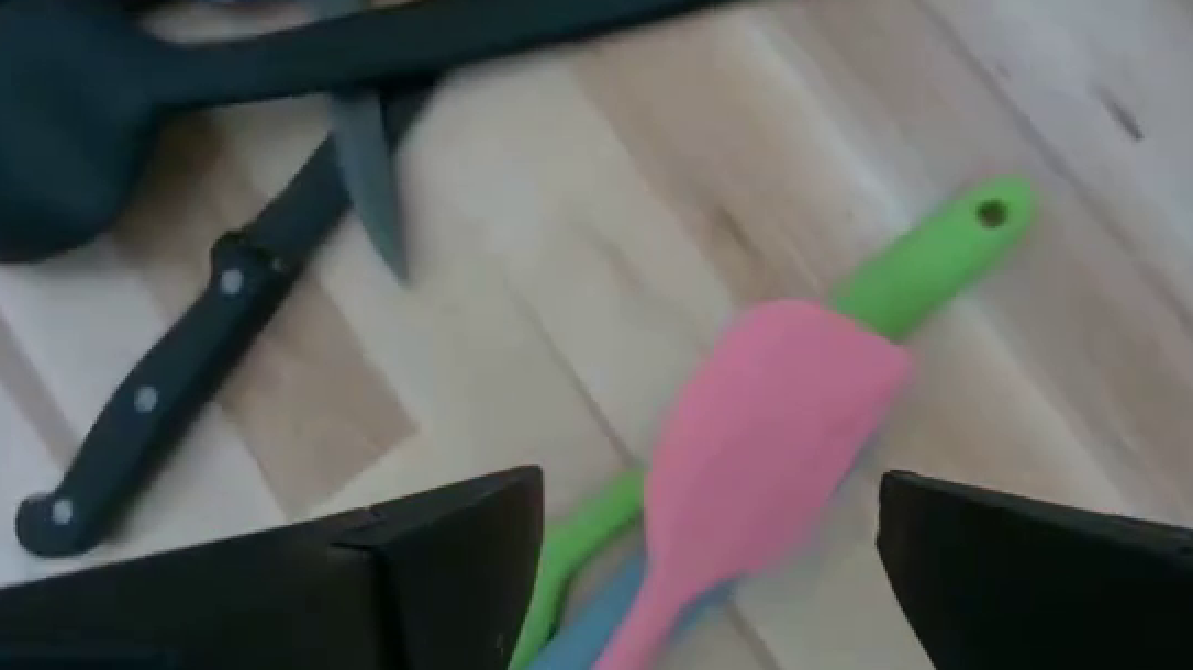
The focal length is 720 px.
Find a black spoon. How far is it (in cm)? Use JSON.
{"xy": [64, 86], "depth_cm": 18.8}
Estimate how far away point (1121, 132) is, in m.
0.161
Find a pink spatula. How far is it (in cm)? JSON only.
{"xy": [763, 440], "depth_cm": 15.6}
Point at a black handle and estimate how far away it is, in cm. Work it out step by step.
Pixel: (69, 517)
Edge pixels: (39, 555), (263, 254)
Apparent size = √((263 - 39)² + (555 - 254)²) = 375 px
Physical size ≈ 9.9 cm
Depth = focal length × physical size / apparent size = 720 × 9.9 / 375 = 19.0 cm
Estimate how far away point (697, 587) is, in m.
0.164
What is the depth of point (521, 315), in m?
0.185
